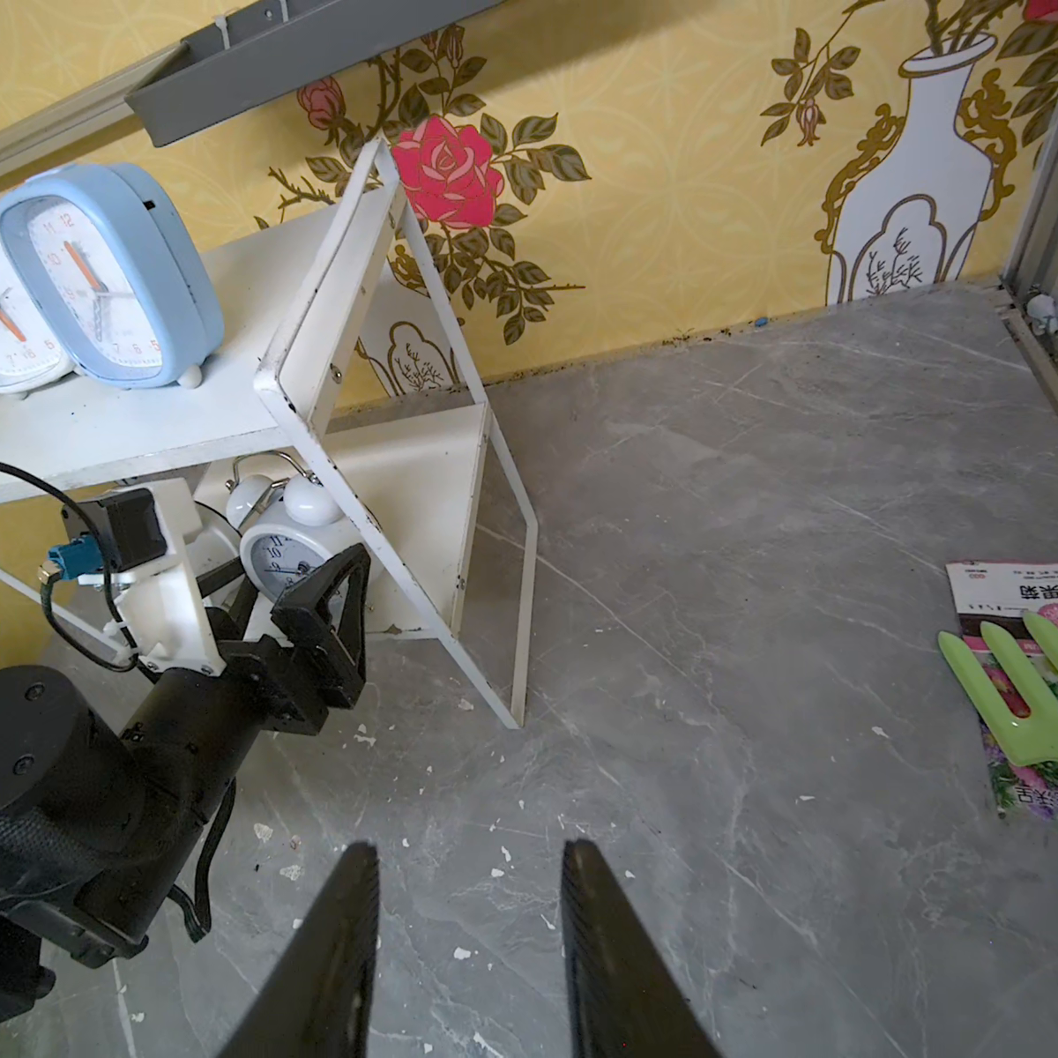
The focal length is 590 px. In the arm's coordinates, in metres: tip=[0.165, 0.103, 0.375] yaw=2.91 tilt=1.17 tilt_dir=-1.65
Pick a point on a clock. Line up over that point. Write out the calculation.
Clock: at (106, 258)
Spot straight below the gripper: (670, 1006)
Error right in the image ≈ -0.166 m
Error up in the image ≈ 0.243 m
Image right, in the arm's axes = (cos(yaw), sin(yaw)) = (cos(2.91), sin(2.91)) = (-0.973, 0.230)
Image up, in the arm's axes = (-sin(yaw), cos(yaw)) = (-0.230, -0.973)
Move = error right × image right + error up × image up = -0.166 × (-0.973, 0.230) + 0.243 × (-0.230, -0.973) = (0.106, -0.275) m
Goal = tip + move = (0.165, 0.103) + (0.106, -0.275) = (0.271, -0.172) m
Distance to move = √(0.106² + (-0.275)²) = 0.295 m
Lined up to begin with (within 0.02 m)? 0.295 ≥ 0.02, so no
